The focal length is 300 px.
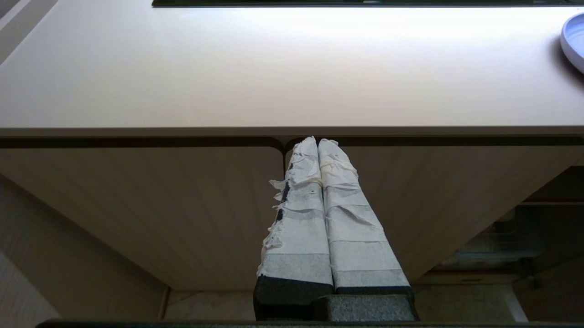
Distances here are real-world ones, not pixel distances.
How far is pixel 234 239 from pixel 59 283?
0.360 metres

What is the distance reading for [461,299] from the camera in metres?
1.080

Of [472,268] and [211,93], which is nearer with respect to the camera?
[211,93]

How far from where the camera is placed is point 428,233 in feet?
2.015

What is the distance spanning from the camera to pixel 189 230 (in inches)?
23.25

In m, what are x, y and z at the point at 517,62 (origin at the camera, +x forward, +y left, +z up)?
(0.420, -0.320, 0.152)

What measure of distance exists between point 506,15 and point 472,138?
0.924 feet

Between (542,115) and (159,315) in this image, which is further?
(159,315)

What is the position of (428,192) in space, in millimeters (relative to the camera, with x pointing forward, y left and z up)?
(470, -214, -37)

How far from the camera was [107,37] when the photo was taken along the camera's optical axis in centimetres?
45.0

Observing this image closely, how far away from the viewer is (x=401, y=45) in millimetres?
440

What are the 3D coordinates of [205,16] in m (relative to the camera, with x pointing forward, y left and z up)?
(0.480, 0.142, 0.249)

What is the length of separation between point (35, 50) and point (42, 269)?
0.397 m

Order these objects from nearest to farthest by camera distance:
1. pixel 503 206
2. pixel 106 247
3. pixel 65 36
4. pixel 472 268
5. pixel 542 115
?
pixel 542 115, pixel 65 36, pixel 503 206, pixel 106 247, pixel 472 268

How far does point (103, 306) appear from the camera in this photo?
73.3 centimetres

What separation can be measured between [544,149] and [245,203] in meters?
0.426

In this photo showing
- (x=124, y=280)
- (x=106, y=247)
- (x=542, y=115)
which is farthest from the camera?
(x=124, y=280)

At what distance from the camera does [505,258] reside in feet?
2.963

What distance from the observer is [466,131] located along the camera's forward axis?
354 millimetres

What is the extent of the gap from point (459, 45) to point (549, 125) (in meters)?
0.170

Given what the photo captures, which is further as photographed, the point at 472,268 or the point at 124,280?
the point at 472,268

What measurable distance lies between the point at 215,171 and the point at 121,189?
0.163 m

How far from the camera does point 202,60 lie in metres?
0.416
